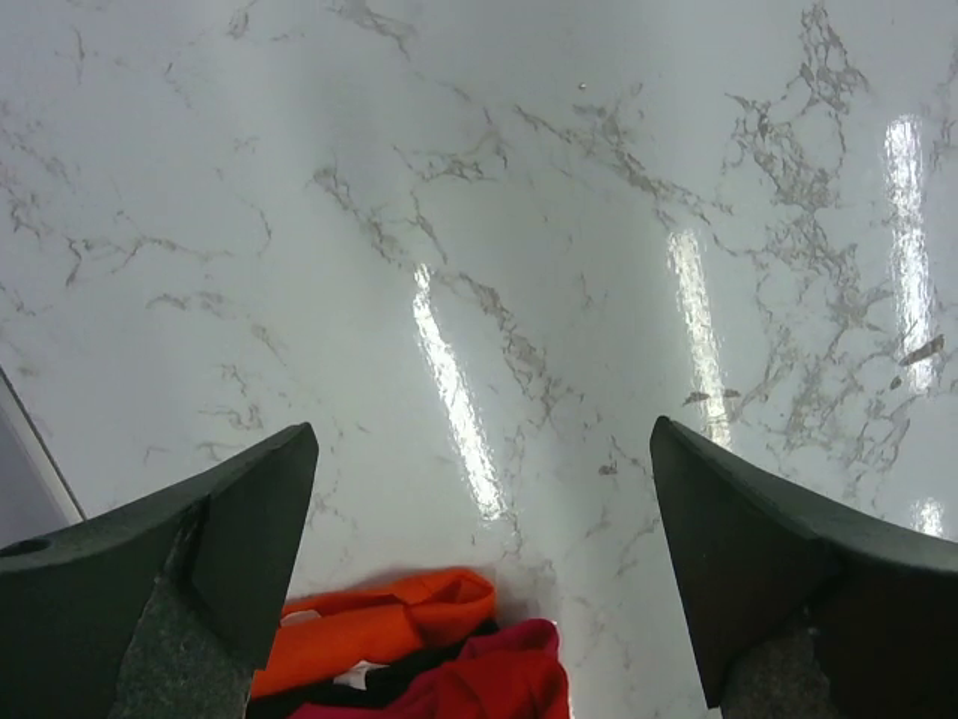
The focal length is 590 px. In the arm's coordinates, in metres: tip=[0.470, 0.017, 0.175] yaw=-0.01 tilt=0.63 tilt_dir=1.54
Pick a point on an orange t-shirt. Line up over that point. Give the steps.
Orange t-shirt: pixel (374, 638)
Going straight down, the gripper lands at: (482, 320)
Error right in the picture ≈ -0.062 m
Error up in the picture ≈ -0.175 m
Picture right, in the arm's axes = (cos(yaw), sin(yaw)) = (cos(-0.01), sin(-0.01)) = (1.000, -0.010)
Picture up, in the arm's axes = (-sin(yaw), cos(yaw)) = (0.010, 1.000)
Move = error right × picture right + error up × picture up = -0.062 × (1.000, -0.010) + (-0.175) × (0.010, 1.000) = (-0.064, -0.174) m
Goal = tip + move = (0.470, 0.017) + (-0.064, -0.174) = (0.406, -0.157) m
Distance to move = √((-0.064)² + (-0.174)²) = 0.185 m
Lined up already (within 0.02 m)? 0.185 ≥ 0.02, so no
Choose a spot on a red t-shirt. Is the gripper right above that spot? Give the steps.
Red t-shirt: pixel (485, 682)
Going straight down, the gripper lands at: (482, 320)
Error right in the picture ≈ -0.001 m
Error up in the picture ≈ -0.180 m
Picture right, in the arm's axes = (cos(yaw), sin(yaw)) = (cos(-0.01), sin(-0.01)) = (1.000, -0.010)
Picture up, in the arm's axes = (-sin(yaw), cos(yaw)) = (0.010, 1.000)
Move = error right × picture right + error up × picture up = -0.001 × (1.000, -0.010) + (-0.180) × (0.010, 1.000) = (-0.003, -0.180) m
Goal = tip + move = (0.470, 0.017) + (-0.003, -0.180) = (0.467, -0.163) m
Distance to move = √((-0.003)² + (-0.180)²) = 0.180 m
Lined up (within 0.02 m)? 0.180 ≥ 0.02, so no
